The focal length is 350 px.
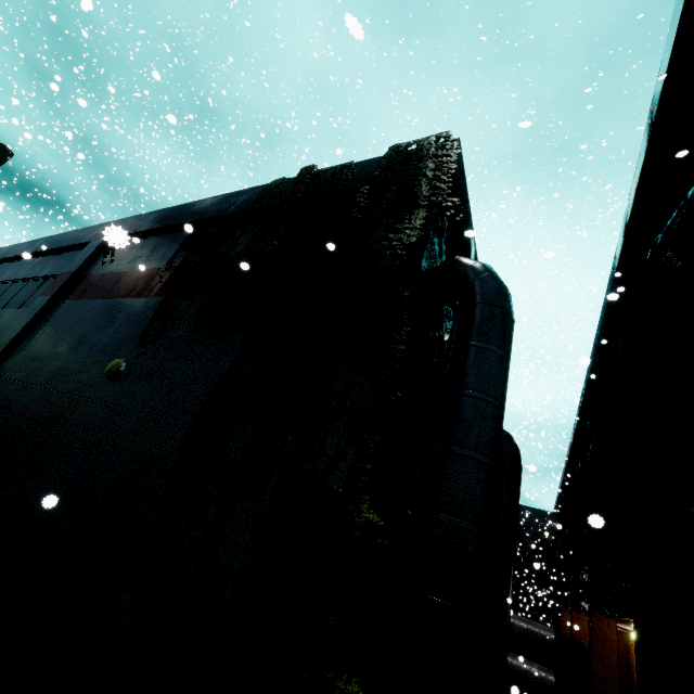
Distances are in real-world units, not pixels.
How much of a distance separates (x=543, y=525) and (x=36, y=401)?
6154 centimetres

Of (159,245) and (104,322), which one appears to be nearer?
(104,322)

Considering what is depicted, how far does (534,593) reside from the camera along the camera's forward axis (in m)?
43.8

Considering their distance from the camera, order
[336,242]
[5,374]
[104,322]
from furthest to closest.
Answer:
[5,374], [104,322], [336,242]

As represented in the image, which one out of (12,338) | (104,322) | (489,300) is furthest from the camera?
(12,338)

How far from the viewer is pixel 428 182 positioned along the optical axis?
5.77 meters

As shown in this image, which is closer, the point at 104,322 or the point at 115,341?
the point at 115,341

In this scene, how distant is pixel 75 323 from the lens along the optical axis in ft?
29.2

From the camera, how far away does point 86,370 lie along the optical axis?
7.32 m

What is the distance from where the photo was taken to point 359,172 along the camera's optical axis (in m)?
7.02

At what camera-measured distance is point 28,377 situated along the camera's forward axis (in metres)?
8.20

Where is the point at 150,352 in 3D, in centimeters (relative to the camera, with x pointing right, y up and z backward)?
(-381, -12, -671)

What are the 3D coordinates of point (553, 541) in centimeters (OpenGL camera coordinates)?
(1590, -1498, -2670)

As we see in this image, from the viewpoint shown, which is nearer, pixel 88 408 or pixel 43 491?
pixel 43 491

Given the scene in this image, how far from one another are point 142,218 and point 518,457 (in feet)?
47.8

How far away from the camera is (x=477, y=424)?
461 cm

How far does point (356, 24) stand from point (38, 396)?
9.18m

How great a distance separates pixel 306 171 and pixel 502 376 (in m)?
5.99

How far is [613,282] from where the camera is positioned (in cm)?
1259

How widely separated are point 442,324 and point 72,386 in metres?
7.71

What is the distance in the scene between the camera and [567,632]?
3016 centimetres

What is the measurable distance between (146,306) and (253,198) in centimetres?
353

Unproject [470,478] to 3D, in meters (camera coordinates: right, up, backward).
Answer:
(1.52, -1.63, -4.28)
